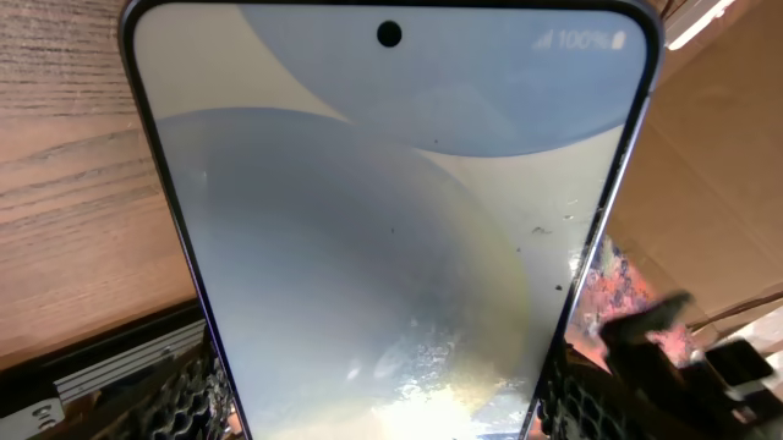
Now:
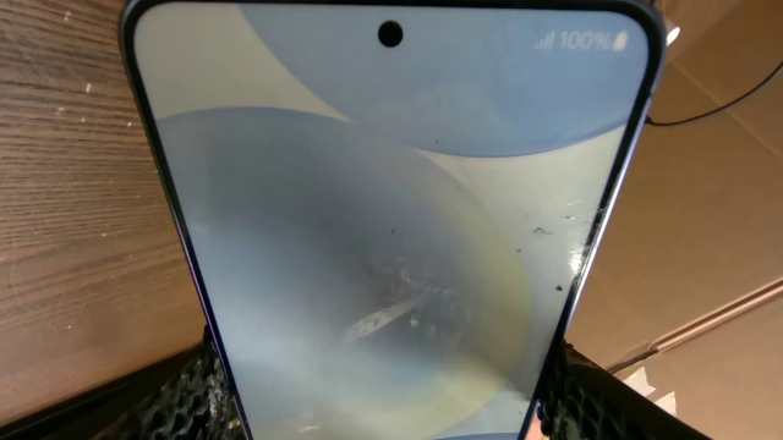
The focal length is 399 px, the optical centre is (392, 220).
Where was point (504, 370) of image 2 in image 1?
moved
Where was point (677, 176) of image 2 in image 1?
out of view
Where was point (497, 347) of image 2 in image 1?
moved
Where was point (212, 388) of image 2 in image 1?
on the gripper
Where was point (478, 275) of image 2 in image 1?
moved
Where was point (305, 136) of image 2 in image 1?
moved
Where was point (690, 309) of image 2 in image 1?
out of view
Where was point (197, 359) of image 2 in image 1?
on the gripper
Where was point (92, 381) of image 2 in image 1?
hidden
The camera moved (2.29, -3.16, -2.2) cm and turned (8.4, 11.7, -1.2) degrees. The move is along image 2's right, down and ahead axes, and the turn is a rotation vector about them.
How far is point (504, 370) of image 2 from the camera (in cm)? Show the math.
Match in image 1: it moved, so can't triangulate
Estimated depth ≈ 8.9 cm
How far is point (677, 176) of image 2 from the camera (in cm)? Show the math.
Match in image 1: out of view, so can't triangulate
Estimated depth ≈ 78.7 cm
